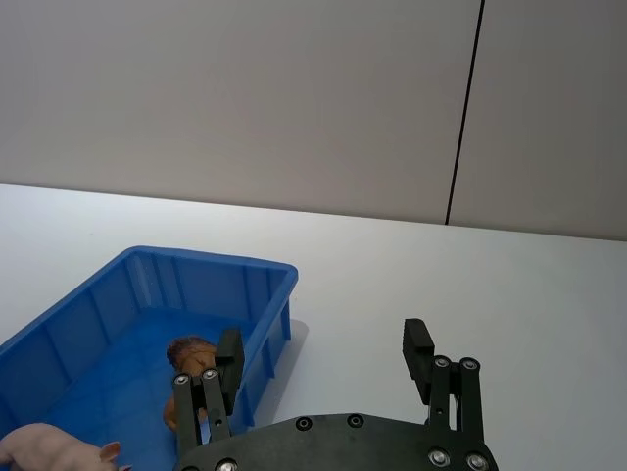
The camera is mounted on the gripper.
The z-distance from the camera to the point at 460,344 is 0.37 metres.
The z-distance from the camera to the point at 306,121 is 0.56 metres.
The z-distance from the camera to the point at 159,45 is 0.55 metres.
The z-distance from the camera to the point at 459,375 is 0.14 metres.
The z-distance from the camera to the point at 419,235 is 0.54 metres.
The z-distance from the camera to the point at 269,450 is 0.10 metres.
